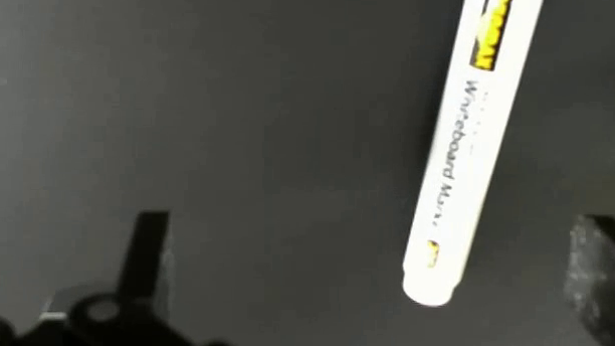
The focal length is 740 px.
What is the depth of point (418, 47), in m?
0.18
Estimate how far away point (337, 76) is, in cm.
18.1
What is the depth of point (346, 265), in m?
0.21
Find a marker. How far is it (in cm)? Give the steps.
Pixel: (482, 78)
Edge pixels: (456, 30), (529, 50)
Apparent span = √((529 − 456)² + (50 − 30)²) = 76 px
Physical span ≈ 1.6 cm
Distance from the camera = focal length × physical span ÷ apparent span = 740 × 1.6 ÷ 76 = 15.6 cm
